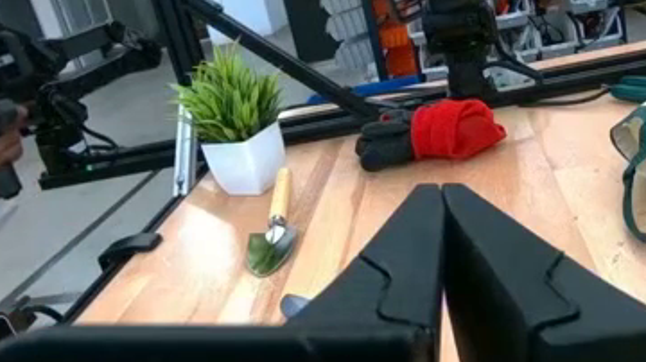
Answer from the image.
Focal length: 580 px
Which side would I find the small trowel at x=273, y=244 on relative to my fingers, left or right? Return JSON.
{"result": "left"}
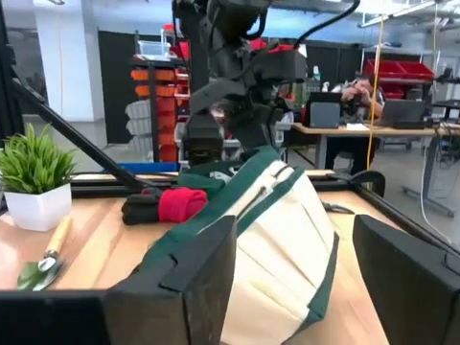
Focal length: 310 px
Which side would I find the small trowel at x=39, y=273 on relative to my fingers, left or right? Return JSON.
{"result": "left"}
